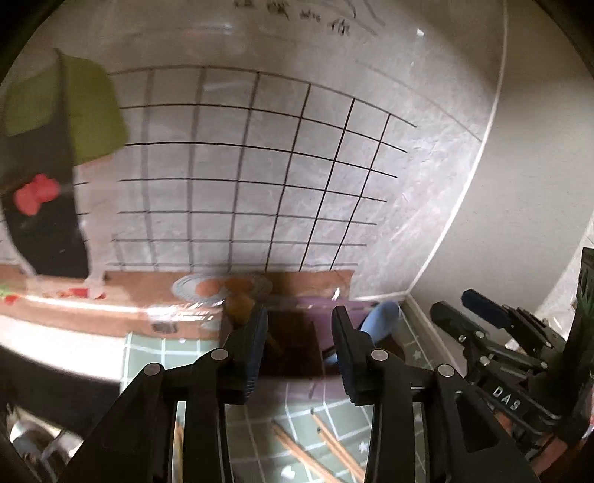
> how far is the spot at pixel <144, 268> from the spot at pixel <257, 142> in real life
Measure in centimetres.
Approximately 16.7 centimetres.
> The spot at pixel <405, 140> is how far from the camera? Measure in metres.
It's about 0.193 metres away.
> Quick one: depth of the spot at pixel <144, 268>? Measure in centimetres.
Estimated at 19.8 centimetres.
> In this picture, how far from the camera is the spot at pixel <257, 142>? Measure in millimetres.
I'd say 162 millimetres.
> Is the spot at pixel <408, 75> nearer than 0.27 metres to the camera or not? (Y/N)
Y
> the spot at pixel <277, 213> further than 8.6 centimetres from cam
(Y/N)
Y
